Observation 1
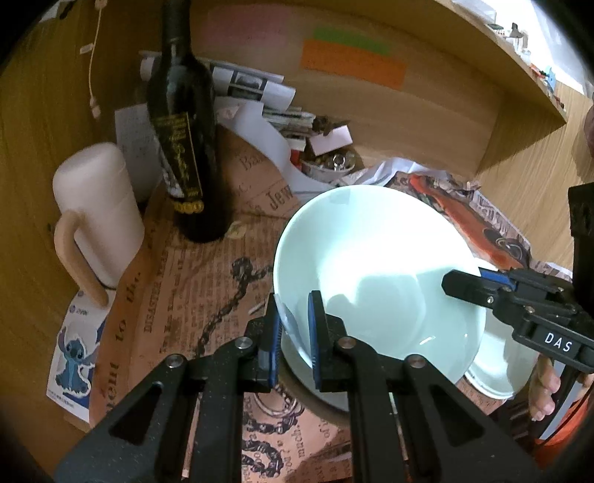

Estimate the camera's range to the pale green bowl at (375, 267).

about 17.3 cm

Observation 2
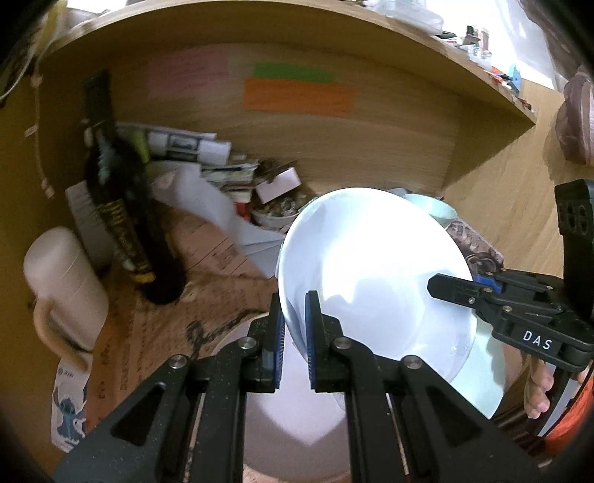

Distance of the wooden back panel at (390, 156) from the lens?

about 46.5 cm

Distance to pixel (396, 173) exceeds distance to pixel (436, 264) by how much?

about 33.6 cm

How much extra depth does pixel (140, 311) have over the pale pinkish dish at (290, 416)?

about 7.9 cm

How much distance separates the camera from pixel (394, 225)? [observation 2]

about 17.3 cm

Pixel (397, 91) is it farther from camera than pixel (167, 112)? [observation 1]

yep

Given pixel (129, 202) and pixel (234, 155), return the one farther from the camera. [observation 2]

pixel (234, 155)

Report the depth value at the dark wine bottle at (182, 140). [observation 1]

about 17.9 cm

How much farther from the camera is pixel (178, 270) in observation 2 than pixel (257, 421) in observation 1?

13.5 cm

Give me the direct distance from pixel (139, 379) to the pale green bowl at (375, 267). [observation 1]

about 23.1 cm

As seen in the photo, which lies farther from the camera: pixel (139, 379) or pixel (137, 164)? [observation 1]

pixel (137, 164)

